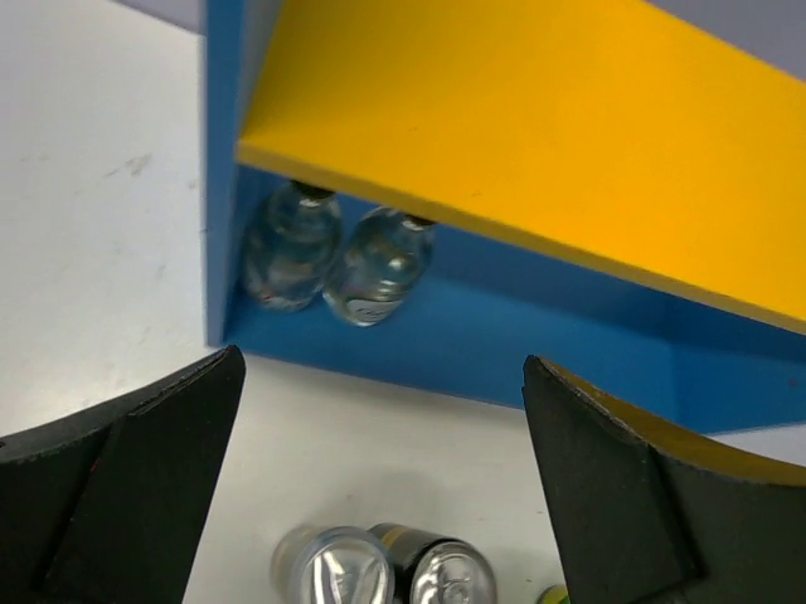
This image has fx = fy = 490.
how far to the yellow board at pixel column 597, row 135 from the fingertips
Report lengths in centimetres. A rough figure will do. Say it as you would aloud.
Seventeen centimetres

